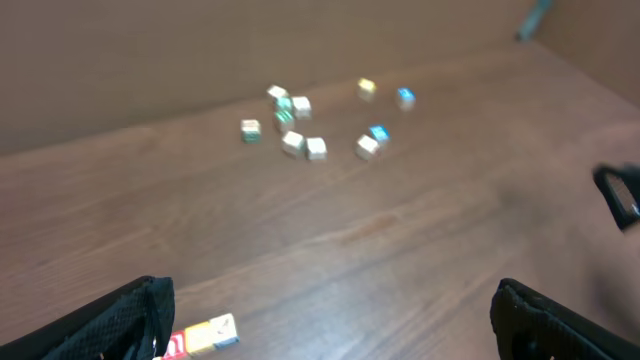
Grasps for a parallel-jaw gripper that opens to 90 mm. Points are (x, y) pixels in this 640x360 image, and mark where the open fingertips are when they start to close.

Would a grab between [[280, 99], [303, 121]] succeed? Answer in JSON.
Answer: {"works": false, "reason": "finger_hits_object"}

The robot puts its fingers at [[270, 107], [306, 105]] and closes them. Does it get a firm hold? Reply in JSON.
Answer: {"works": true}

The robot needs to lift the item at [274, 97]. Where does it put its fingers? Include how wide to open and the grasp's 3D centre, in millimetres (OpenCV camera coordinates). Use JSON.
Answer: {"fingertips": [[271, 113], [311, 108]], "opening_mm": 87, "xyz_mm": [-64, -149, 699]}

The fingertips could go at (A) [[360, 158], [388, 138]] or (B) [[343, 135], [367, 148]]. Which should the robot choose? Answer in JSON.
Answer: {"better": "A", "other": "finger_hits_object"}

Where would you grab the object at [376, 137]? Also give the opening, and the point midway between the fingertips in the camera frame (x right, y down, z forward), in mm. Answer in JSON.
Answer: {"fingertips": [[354, 144], [392, 146]], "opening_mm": 76, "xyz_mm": [104, -71, 653]}

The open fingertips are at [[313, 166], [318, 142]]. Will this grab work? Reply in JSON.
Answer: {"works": true}

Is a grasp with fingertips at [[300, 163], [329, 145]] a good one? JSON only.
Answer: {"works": true}

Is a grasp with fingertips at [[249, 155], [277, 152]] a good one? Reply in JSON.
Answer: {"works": false, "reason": "misses"}

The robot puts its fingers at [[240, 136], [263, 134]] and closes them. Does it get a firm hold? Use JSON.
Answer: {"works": true}

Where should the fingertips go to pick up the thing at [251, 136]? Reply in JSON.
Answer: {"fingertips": [[239, 135], [265, 135]]}

